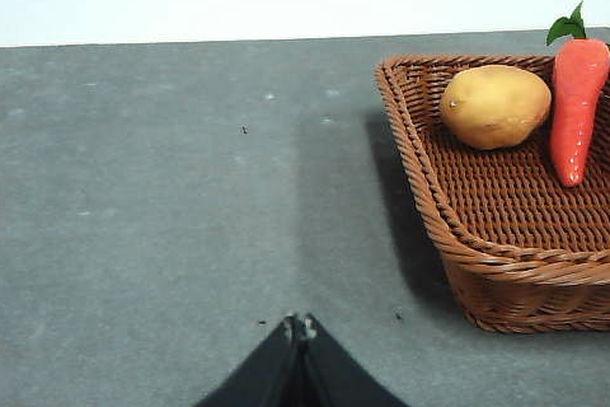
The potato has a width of 8 cm.
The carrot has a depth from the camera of 44 cm.
